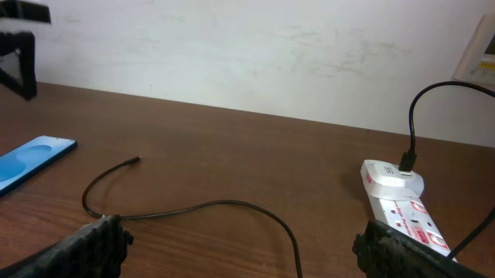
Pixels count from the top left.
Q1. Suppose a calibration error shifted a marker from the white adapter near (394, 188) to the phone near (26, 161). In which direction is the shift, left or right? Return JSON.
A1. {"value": "left"}

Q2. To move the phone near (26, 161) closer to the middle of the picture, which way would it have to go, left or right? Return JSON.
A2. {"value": "right"}

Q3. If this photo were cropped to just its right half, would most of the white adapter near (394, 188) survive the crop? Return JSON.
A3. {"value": "yes"}

